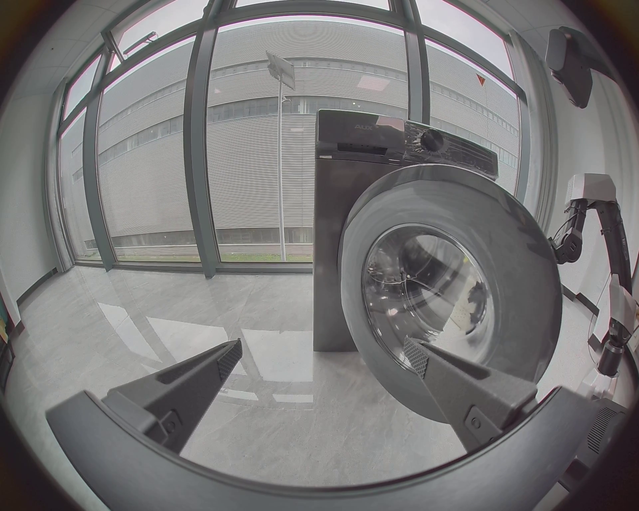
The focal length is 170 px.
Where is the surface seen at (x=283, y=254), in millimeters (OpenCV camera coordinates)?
(-274, -4, 1308)

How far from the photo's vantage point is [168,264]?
1.253 metres

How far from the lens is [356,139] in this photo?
0.347 m

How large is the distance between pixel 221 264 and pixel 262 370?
97.5cm

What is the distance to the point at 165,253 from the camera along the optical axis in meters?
1.237

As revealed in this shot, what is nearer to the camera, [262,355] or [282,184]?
[262,355]

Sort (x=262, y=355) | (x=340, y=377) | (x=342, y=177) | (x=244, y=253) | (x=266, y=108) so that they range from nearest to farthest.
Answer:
1. (x=342, y=177)
2. (x=340, y=377)
3. (x=262, y=355)
4. (x=266, y=108)
5. (x=244, y=253)

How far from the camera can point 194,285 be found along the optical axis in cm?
108.0

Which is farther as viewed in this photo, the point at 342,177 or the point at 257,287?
the point at 257,287

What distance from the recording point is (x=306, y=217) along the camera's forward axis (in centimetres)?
119.6

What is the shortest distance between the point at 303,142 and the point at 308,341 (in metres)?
1.152

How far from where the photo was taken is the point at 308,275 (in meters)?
1.275

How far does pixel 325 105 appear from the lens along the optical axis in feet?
2.911

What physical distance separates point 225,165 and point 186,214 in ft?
1.598

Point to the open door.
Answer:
[465,266]

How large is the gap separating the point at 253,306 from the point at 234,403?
0.543 meters

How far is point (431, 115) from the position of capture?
88.2cm

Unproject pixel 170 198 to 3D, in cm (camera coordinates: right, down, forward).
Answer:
(-115.3, -44.0, 105.1)
